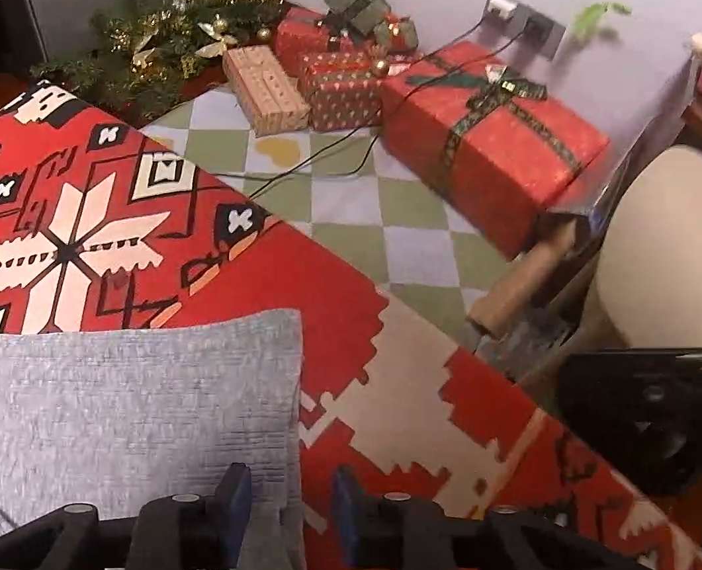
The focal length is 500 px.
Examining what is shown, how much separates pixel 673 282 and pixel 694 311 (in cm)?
2.9

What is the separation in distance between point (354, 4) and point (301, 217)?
517 millimetres

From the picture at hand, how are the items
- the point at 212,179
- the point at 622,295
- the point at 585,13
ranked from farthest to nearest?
the point at 585,13, the point at 622,295, the point at 212,179

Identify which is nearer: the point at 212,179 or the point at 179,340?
the point at 179,340

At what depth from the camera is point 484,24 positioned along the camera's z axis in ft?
3.07

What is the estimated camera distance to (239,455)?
0.528 ft

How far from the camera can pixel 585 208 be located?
0.69m

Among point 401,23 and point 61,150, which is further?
point 401,23

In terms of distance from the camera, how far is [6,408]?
15.4 centimetres

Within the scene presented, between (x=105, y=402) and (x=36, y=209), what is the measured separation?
0.409 feet

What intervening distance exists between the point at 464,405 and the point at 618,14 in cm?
94.0

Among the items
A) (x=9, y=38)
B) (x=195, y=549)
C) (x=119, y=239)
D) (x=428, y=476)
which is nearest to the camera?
(x=195, y=549)

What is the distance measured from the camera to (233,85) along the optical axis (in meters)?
1.03

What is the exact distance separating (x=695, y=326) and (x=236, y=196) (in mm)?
341

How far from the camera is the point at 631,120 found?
0.86m

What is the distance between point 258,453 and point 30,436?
0.09m

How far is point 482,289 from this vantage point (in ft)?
2.83

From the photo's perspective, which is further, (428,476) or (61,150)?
(61,150)

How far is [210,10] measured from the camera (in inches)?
43.24

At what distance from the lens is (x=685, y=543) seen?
0.17 meters

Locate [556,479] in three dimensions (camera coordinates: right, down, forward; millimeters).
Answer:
(87, 76, 179)

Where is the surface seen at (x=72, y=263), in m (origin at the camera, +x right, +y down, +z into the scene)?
(-0.128, -0.014, 0.203)

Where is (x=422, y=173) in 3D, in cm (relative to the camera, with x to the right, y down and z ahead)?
(14.4, -22.3, 95.9)
